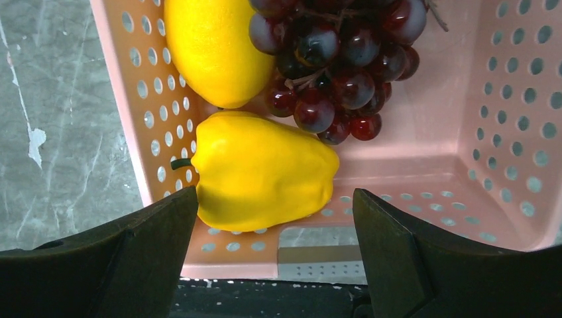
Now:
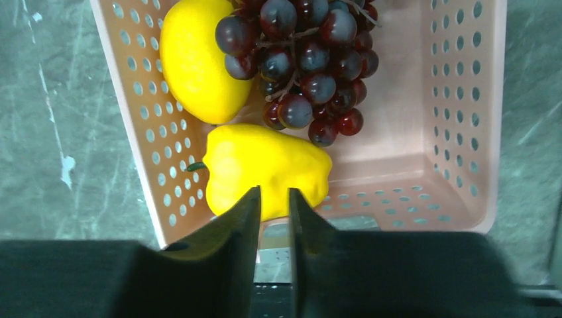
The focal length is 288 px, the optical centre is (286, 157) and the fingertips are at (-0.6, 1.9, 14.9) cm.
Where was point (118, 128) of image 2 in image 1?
[101, 99]
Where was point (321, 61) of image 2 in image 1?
[370, 56]
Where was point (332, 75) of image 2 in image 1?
[371, 73]
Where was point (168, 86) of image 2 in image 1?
[171, 54]
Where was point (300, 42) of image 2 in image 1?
[349, 23]
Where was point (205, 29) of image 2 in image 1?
out of view
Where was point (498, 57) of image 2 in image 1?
out of view
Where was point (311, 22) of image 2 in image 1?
[374, 1]
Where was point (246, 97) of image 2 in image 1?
[265, 77]
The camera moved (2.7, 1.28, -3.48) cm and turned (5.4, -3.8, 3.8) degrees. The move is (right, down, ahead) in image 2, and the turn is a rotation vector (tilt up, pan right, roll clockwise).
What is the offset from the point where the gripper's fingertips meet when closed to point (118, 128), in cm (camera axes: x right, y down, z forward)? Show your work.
In image 1: (101, 99)
Lens distortion: small
Without the rotation = (101, 99) rotated by (-5.4, 3.8, -3.8) degrees = (127, 140)
Disparity in y = 140 - 128 = 12 px
Pixels from centre = 140 - 157 = -17 px
Depth = (focal length · move down - pixels from centre · move ahead) / disparity = (288 · 1.28 - (-17) · (-3.48)) / 12 = (368.64 - 59.16) / 12 = 309.48 / 12 = 25.8 cm
Right of the camera ≈ -15.2 cm
Down from the camera ≈ -2.7 cm
From the fingertips = (right, down, depth) - fingertips = (-15.2, -2.7, 25.8) - (-0.6, 1.9, 14.9) = (-14.6, -4.6, 10.9) cm
Would closing now pinch that exact spot? no
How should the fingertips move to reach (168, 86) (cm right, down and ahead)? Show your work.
In image 1: (171, 54)
Lens distortion: small
Without the rotation = (171, 54) rotated by (-5.4, 3.8, -3.8) degrees = (190, 92)
Disparity in x = 190 - 168 = 22 px
Pixels from centre = 190 - 286 = -96 px
Depth = (focal length · move right - pixels from centre · move ahead) / disparity = (288 · 2.7 - (-96) · (-3.48)) / 22 = (777.6 - 334.08) / 22 = 443.52 / 22 = 20.2 cm
Right of the camera = (x - centre x) · depth / focal length = (168 - 286) · 20.2 / 288 = -8.3 cm
Down from the camera = (y - centre y) · depth / focal length = (86 - 157) · 20.2 / 288 = -5.0 cm
From the fingertips = (right, down, depth) - fingertips = (-8.3, -5.0, 20.2) - (-0.6, 1.9, 14.9) = (-7.7, -6.9, 5.3) cm
Would closing now pinch that exact spot? no
